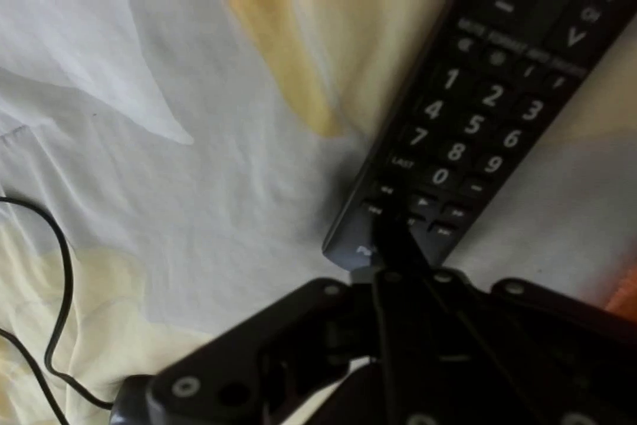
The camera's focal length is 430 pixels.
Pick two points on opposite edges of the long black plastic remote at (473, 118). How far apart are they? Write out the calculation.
Actual span ≈ 4.8 cm
Endpoints: (411, 71), (523, 157)
Apparent span = √((523 - 411)² + (157 - 71)²) = 141 px
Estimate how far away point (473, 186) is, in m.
0.155
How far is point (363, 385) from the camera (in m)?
0.088
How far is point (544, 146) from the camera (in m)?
0.152
